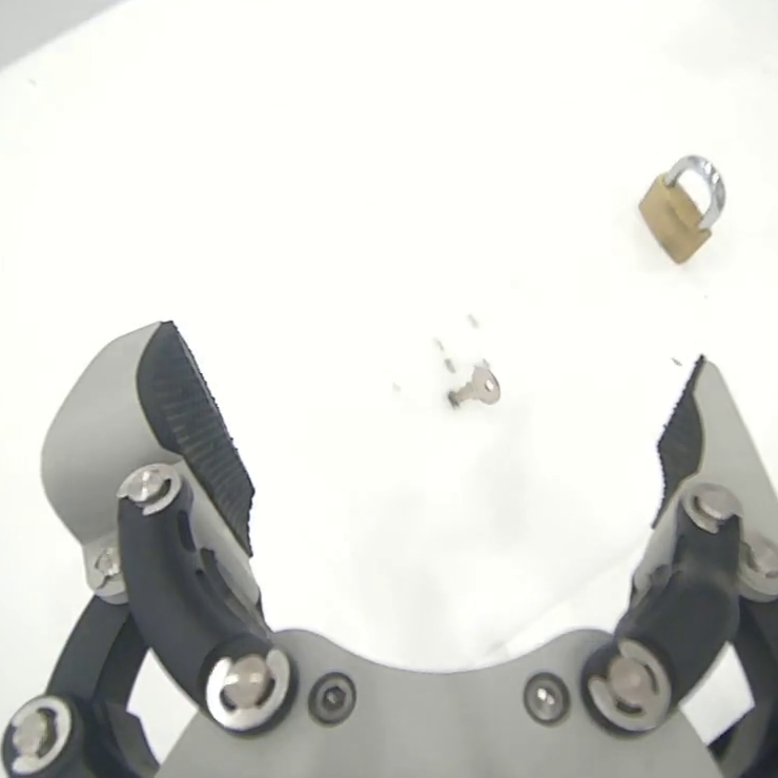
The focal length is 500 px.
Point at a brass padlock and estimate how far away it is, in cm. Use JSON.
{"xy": [682, 229], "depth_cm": 27.6}
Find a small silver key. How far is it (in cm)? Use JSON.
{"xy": [480, 387], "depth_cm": 27.6}
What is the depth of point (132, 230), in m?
0.306
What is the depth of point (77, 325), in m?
0.291
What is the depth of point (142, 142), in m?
0.323
